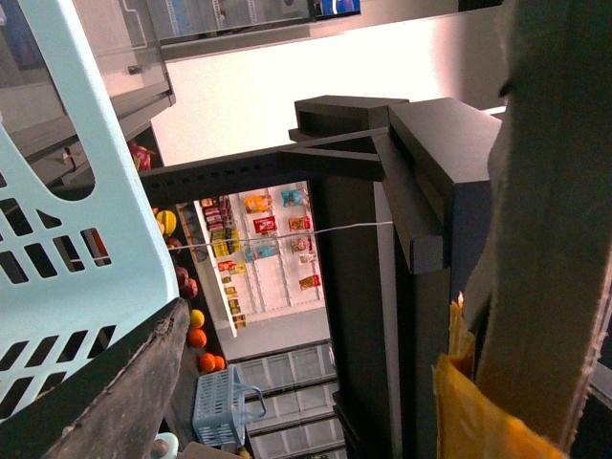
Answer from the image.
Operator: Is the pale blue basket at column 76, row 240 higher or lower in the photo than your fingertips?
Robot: higher
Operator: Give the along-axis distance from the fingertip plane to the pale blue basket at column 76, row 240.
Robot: ~11 centimetres
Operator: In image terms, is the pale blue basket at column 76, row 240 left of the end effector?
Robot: yes
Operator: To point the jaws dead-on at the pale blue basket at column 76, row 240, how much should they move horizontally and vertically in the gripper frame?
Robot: 14 centimetres to the left, 5 centimetres down
